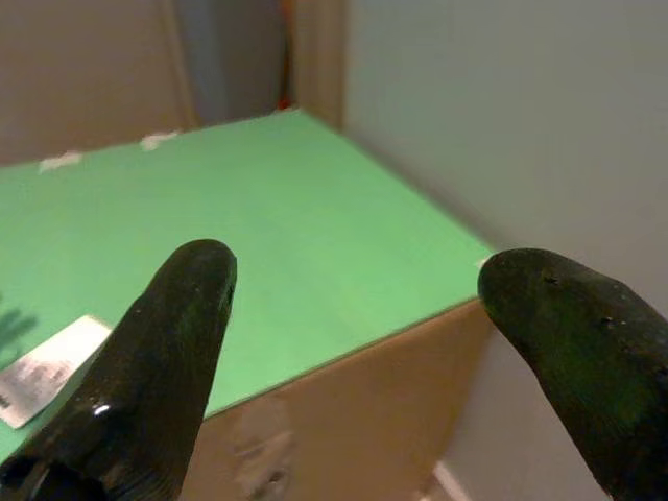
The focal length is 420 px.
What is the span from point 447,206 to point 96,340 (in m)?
0.335

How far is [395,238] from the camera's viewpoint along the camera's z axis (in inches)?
15.43

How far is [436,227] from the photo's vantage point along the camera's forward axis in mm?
408

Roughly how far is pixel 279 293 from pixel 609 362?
0.918 ft

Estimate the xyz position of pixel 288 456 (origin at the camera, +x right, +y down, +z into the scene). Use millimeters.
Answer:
(-39, 179, 357)

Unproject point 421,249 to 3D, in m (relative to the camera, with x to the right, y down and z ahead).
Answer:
(0.078, 0.004, 0.378)

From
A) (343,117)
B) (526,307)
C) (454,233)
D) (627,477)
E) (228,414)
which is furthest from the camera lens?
(343,117)

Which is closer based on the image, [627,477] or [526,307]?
[627,477]

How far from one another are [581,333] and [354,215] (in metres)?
0.359

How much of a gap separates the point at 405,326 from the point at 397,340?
0.017m

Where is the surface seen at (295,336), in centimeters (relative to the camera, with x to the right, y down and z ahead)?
(-2.7, 6.4, 29.7)

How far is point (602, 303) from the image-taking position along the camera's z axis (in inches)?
2.78

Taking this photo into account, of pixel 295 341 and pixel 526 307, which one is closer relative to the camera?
pixel 526 307

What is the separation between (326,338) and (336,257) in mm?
92

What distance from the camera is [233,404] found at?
0.263 metres

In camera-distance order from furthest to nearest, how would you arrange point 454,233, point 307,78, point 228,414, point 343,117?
point 307,78 → point 343,117 → point 454,233 → point 228,414

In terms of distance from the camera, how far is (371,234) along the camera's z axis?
15.69 inches

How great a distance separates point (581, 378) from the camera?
0.236 feet

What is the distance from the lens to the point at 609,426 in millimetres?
67

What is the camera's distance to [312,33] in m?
0.846

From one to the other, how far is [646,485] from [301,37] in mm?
964

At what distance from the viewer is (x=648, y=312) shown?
0.069m

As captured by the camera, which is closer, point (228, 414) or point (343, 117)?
point (228, 414)
